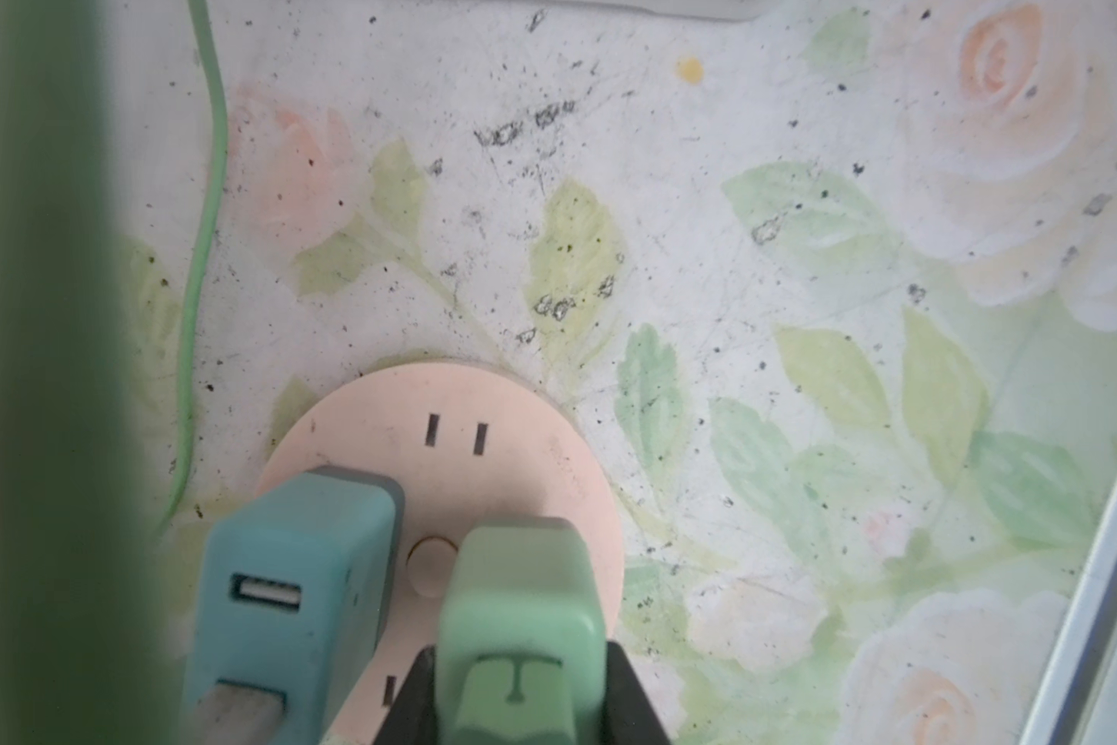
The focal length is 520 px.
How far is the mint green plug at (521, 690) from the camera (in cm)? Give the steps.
Actual size ≈ 2.4 cm
Edges: (435, 688), (603, 692)
Size in the image = sqrt((603 - 435)^2 + (692 - 688)^2) = 168 px
Distance from the camera = focal length * actual size / size in the image = 520 * 2.4 / 168 = 7.4 cm
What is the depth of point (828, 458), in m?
0.16
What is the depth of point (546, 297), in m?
0.16
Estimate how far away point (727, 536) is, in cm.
16.6
